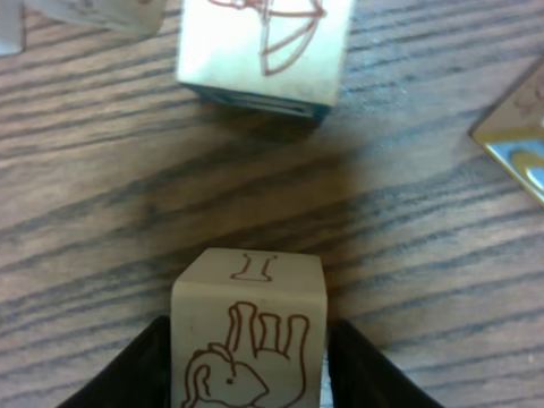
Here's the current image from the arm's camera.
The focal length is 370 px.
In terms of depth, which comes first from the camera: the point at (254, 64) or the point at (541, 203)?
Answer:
the point at (254, 64)
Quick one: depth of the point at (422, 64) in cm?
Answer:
approximately 9.1 centimeters
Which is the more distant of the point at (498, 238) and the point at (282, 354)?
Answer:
the point at (498, 238)
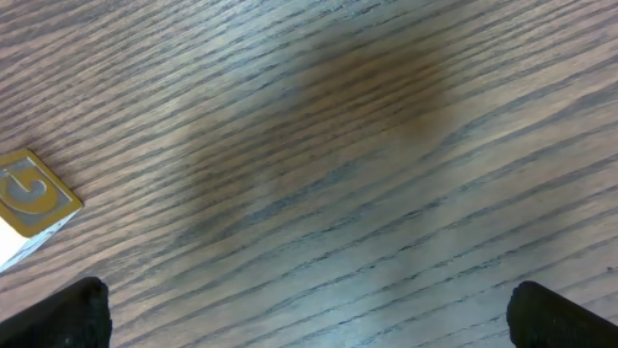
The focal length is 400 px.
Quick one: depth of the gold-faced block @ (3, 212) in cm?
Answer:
approximately 12.6 centimeters
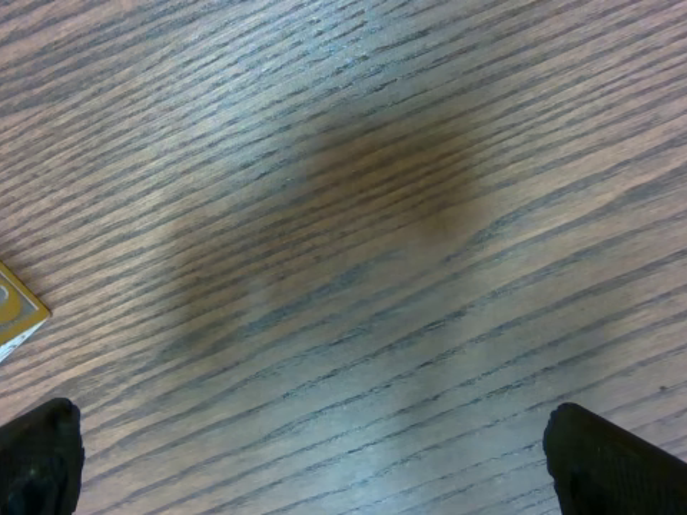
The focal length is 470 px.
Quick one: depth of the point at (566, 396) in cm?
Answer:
approximately 15.2 centimeters
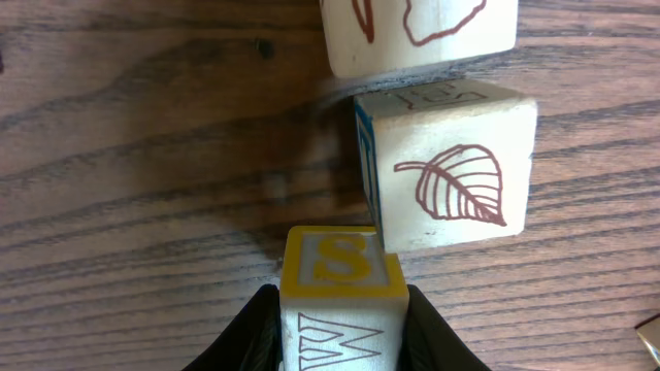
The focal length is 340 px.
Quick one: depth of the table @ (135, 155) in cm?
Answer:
approximately 8.9 centimeters
